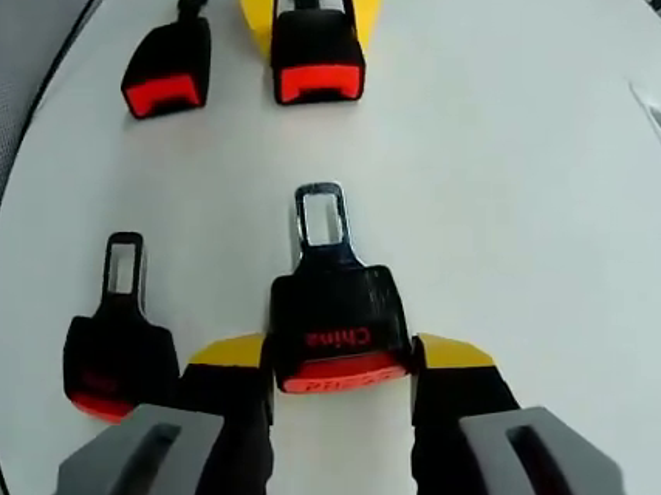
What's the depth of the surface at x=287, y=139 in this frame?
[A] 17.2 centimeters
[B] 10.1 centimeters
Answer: A
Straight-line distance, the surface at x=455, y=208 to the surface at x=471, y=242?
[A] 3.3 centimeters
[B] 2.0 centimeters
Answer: B
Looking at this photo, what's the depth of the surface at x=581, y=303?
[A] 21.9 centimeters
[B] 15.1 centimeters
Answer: B
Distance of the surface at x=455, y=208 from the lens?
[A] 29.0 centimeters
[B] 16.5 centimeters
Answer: B
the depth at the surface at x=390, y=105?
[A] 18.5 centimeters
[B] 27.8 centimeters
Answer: A
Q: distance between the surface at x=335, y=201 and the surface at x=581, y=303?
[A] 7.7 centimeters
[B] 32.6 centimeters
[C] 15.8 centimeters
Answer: C
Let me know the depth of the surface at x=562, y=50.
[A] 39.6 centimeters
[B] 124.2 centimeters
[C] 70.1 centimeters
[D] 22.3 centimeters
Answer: D
